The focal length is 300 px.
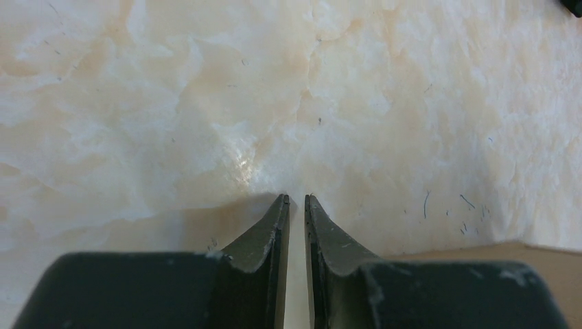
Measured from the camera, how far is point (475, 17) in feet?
0.84

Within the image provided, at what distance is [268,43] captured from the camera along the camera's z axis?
151mm

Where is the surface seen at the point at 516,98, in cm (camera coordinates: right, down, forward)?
(21.9, -6.6, 29.1)

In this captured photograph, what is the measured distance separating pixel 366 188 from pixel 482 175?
0.14 metres

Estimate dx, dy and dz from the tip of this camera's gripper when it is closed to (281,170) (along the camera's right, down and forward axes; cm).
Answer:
(-0.7, -1.6, 0.5)

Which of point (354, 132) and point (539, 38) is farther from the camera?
point (539, 38)

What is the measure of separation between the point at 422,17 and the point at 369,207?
14.7cm

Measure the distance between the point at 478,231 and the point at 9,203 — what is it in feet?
0.97

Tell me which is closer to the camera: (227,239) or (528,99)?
(227,239)

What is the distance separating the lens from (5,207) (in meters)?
0.10

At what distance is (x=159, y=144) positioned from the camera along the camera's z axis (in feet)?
0.41

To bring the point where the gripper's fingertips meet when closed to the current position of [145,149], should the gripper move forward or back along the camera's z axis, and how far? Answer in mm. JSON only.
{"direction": "back", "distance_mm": 28}

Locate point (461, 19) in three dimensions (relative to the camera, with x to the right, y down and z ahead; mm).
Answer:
(138, -121, 244)

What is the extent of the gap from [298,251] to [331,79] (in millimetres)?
99

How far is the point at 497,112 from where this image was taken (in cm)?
27.0

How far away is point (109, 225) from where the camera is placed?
0.375ft

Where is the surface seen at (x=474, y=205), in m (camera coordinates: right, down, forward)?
(0.150, 0.034, 0.247)

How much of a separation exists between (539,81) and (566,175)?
0.406 feet

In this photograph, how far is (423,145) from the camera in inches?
8.41

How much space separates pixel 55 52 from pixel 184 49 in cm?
4.6

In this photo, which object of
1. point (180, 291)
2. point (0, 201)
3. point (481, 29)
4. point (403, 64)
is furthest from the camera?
point (481, 29)

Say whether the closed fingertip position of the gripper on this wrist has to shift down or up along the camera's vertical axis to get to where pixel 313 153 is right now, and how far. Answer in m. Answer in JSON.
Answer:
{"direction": "up", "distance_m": 0.026}

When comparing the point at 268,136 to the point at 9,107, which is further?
the point at 268,136

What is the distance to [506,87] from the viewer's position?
28.1 centimetres

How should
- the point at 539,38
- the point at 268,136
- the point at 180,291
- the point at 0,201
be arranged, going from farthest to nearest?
the point at 539,38, the point at 268,136, the point at 0,201, the point at 180,291

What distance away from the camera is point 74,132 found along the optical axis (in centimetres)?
10.9

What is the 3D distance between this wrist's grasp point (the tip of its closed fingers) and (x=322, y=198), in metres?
0.02
